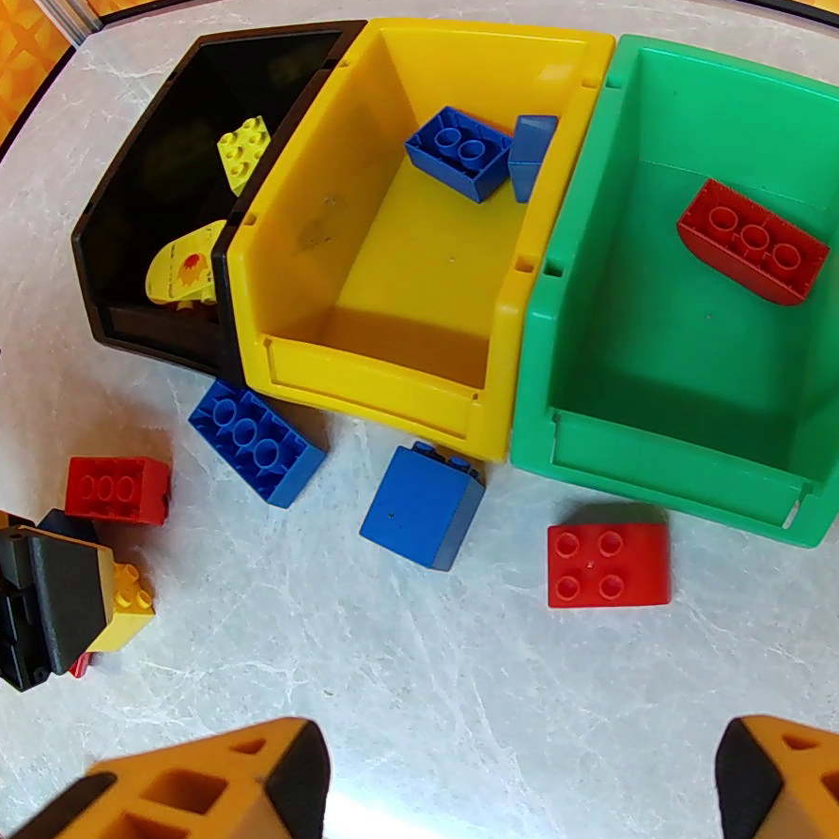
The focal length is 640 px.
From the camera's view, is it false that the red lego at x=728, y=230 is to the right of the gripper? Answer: no
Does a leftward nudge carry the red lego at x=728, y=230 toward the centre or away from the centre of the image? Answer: toward the centre
